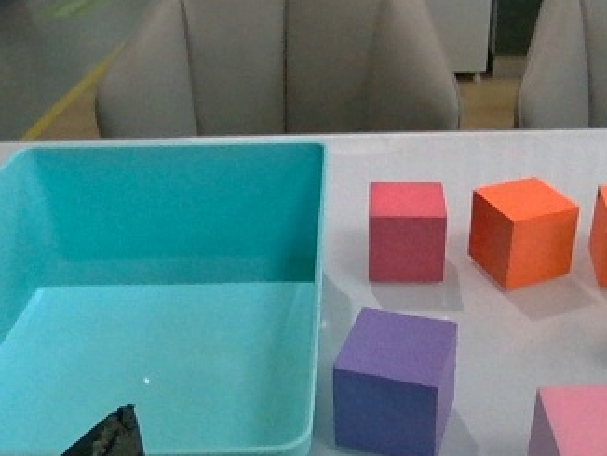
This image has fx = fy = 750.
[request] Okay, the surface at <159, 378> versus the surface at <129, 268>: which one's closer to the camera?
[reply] The surface at <159, 378>.
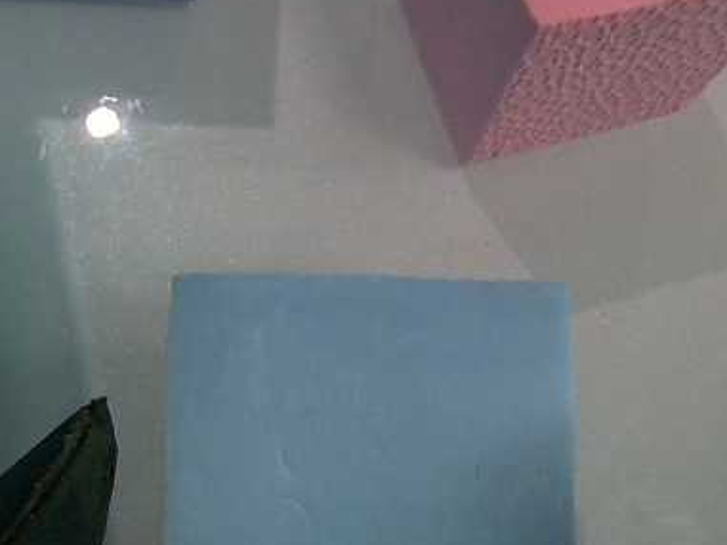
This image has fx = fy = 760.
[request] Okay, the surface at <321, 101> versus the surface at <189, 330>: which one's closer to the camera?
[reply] The surface at <189, 330>.
